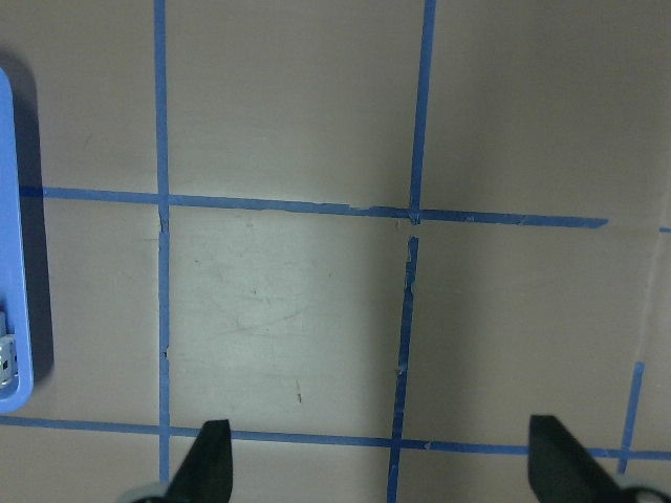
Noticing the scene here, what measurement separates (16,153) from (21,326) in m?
0.16

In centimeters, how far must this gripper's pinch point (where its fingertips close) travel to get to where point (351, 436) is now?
36.0

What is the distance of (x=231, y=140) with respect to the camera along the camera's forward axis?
0.46 meters

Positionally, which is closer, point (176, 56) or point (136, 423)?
point (176, 56)

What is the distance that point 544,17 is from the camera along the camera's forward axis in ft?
1.46

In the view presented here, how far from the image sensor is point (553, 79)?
45.2cm

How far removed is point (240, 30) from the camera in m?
0.45

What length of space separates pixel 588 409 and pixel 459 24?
396 millimetres

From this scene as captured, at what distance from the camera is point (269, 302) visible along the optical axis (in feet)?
1.58

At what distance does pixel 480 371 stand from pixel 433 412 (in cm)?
6.3

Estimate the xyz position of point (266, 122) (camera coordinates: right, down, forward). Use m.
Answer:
(-0.068, -0.125, 0.461)

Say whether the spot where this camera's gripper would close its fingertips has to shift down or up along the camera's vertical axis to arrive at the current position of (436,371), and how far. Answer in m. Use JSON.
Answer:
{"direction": "down", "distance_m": 0.061}

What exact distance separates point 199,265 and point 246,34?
0.22m

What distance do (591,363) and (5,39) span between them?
0.65 metres

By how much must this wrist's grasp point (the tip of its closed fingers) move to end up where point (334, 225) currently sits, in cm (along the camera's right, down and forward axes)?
(-1.6, -8.4, 31.1)

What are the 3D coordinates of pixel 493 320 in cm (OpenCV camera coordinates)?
(15.3, 6.6, 48.0)

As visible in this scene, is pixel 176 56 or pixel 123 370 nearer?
pixel 176 56

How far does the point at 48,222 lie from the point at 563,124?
1.651 ft

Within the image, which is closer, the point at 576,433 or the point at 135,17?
the point at 135,17

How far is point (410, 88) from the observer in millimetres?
455

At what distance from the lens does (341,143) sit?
1.516 feet

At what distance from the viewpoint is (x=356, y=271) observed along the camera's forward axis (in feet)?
1.56

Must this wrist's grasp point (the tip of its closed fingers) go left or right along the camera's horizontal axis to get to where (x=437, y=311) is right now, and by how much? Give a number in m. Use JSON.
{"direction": "right", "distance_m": 0.085}

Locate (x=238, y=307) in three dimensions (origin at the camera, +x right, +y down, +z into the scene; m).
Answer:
(-0.099, 0.054, 0.482)

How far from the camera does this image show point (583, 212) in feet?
1.53
